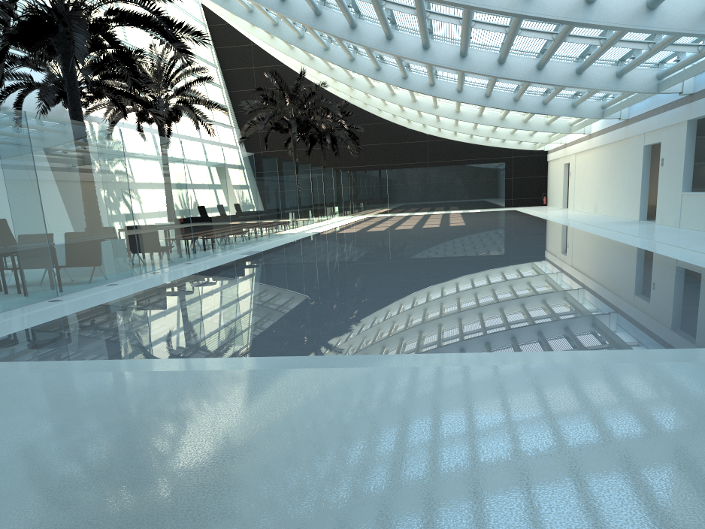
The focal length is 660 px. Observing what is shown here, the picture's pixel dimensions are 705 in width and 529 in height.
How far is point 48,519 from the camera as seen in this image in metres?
2.66

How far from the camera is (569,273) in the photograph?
9.94 meters

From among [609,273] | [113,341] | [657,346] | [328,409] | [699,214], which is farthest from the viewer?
[699,214]

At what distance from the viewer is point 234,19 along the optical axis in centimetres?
3043

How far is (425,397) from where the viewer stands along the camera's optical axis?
409 cm

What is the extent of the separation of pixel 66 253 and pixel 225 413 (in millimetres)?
7535

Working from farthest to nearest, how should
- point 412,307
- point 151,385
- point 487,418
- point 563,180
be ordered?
1. point 563,180
2. point 412,307
3. point 151,385
4. point 487,418

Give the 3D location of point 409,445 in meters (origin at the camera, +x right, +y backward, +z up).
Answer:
(0.30, -3.28, -0.93)

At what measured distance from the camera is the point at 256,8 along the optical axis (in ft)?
79.3

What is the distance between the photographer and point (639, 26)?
1122 centimetres

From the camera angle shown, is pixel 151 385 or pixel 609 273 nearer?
pixel 151 385

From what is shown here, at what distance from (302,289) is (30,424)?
236 inches

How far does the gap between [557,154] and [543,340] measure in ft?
111

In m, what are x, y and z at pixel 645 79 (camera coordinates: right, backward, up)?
(7.15, -16.95, 4.44)

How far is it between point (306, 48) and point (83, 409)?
70.5 feet

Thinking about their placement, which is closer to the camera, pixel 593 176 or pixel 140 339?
pixel 140 339

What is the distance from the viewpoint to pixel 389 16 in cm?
1639

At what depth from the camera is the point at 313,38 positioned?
78.8 feet

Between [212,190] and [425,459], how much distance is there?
48.8 feet

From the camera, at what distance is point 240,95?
43.6 m

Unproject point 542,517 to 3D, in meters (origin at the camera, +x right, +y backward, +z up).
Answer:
(0.75, -2.44, -0.98)

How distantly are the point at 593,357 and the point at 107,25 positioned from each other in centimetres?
1165

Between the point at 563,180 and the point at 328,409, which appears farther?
the point at 563,180
